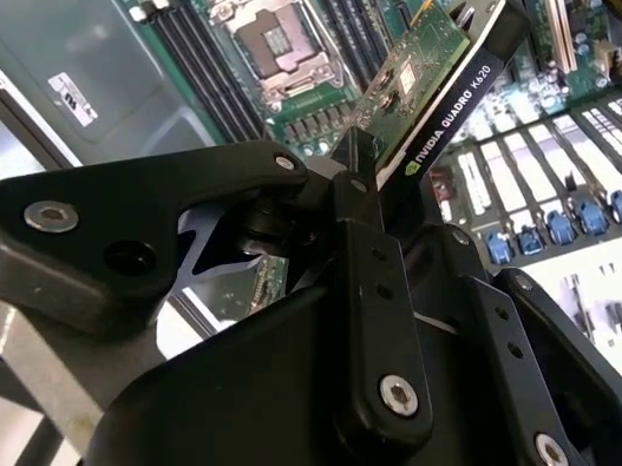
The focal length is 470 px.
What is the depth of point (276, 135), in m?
0.39
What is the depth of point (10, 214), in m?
0.07
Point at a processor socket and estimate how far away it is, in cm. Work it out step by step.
Position in the image: (283, 41)
Opposite edges: (242, 56), (317, 15)
Apparent size = √((317 − 242)² + (56 − 15)²) = 85 px
Real size ≈ 6.6 cm
Distance = focal length × real size ÷ apparent size = 470 × 6.6 ÷ 85 = 36.5 cm
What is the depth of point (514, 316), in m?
0.09
